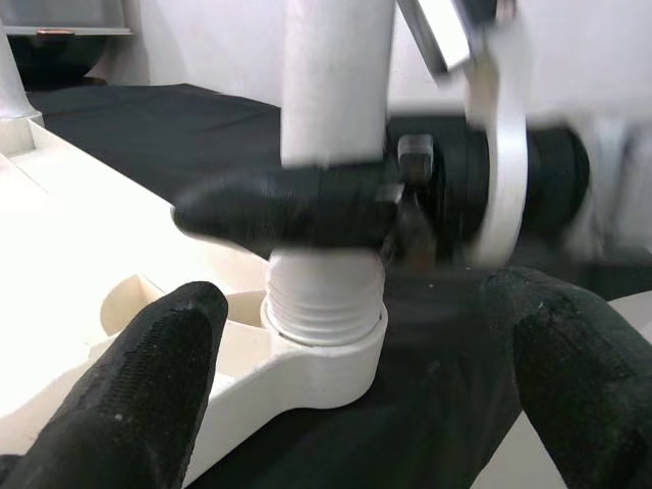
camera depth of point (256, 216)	139 millimeters
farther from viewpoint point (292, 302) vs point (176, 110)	point (176, 110)
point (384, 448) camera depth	212 millimeters
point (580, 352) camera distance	68 millimeters
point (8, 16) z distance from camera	913 millimeters
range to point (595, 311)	72 millimeters
